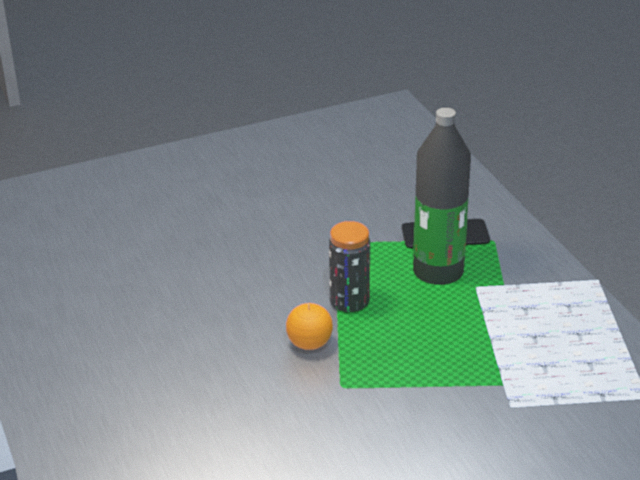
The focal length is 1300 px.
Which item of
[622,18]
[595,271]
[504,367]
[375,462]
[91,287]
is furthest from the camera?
[622,18]

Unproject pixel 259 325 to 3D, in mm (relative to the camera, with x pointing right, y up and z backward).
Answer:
(-99, -140, -2126)

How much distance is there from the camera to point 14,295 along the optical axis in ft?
7.222

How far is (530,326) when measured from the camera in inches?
83.19

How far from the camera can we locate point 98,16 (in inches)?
206.39

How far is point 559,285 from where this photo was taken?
7.220 ft

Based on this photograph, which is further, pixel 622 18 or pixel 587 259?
pixel 622 18

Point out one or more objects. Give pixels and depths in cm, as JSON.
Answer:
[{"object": "jar", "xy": [349, 266], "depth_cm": 208.7}]

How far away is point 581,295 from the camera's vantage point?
85.73 inches

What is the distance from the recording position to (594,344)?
2.074 meters

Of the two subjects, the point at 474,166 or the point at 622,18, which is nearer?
the point at 474,166

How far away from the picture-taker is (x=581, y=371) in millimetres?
2022

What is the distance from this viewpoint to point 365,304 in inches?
84.53

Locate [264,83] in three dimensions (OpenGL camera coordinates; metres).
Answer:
(-0.203, 0.573, -4.765)

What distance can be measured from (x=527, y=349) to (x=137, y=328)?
63.1 cm

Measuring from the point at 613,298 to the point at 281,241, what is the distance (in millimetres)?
585

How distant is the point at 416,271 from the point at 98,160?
71.5cm

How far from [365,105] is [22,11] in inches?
116.63
